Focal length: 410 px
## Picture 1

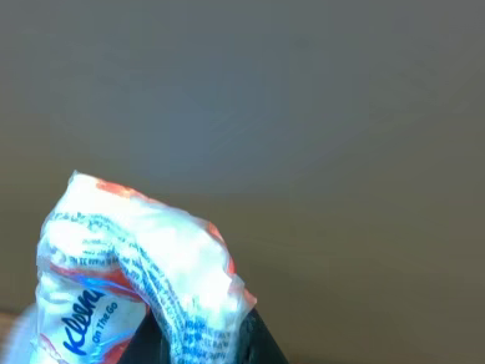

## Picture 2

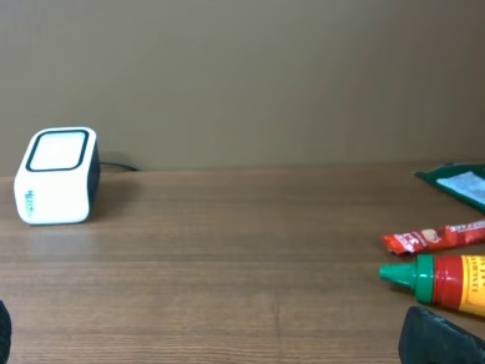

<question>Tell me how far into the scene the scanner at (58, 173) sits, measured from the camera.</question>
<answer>47.2 cm</answer>
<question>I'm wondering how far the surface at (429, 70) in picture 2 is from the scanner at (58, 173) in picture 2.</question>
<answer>53.5 cm</answer>
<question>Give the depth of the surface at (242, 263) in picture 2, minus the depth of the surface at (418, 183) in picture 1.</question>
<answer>22.1 cm</answer>
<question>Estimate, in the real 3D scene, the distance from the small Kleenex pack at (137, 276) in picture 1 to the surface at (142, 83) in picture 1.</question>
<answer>11.2 cm</answer>
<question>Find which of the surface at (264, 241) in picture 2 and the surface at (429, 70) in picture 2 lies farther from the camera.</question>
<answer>the surface at (429, 70) in picture 2</answer>
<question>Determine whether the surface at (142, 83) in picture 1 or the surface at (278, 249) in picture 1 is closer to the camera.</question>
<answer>the surface at (142, 83) in picture 1</answer>
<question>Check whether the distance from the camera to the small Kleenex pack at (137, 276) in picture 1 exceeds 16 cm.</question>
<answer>no</answer>
